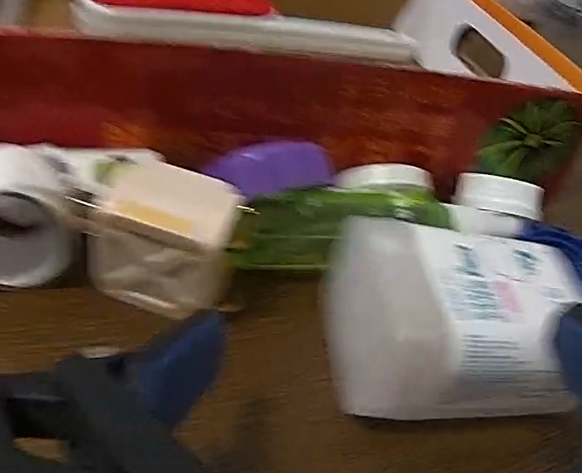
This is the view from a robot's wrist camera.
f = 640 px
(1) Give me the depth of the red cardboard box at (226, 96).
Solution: 24.3 cm
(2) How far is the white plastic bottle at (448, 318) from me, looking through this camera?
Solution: 17.9 cm
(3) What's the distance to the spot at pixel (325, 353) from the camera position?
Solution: 21.9 cm
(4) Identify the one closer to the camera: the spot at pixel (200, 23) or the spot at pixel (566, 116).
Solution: the spot at pixel (566, 116)
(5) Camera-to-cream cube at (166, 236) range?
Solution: 19.5 cm
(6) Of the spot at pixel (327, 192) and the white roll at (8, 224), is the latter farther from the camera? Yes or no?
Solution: no
